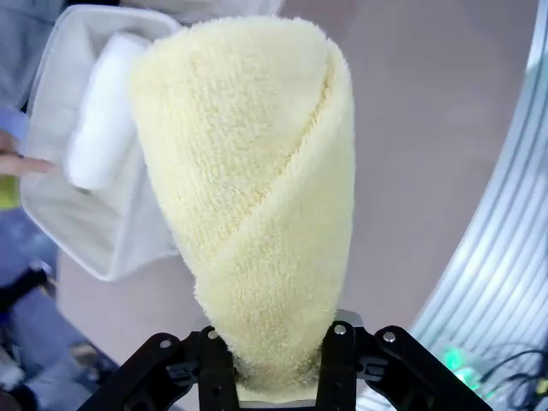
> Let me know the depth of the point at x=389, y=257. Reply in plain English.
Along the camera's viewing axis, the point at x=389, y=257 is 34.7 cm out.
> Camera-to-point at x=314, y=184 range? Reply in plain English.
The estimated depth of the point at x=314, y=184 from the camera is 7.7 cm.
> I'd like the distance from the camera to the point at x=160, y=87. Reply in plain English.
The picture puts the point at x=160, y=87 at a depth of 6.4 cm.
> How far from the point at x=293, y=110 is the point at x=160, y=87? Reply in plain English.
Going straight from the point at x=160, y=87 to the point at x=293, y=110 covers 3.1 cm.
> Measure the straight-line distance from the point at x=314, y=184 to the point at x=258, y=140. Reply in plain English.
distance from the point at x=314, y=184 to the point at x=258, y=140 is roughly 1.8 cm
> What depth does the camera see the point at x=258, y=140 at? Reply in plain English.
Along the camera's viewing axis, the point at x=258, y=140 is 6.9 cm out.
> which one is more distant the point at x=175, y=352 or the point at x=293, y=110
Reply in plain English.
Between the point at x=293, y=110 and the point at x=175, y=352, the one that lies farther from the camera is the point at x=175, y=352.
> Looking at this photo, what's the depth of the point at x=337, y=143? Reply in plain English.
The distance between the lens and the point at x=337, y=143 is 7.6 cm.
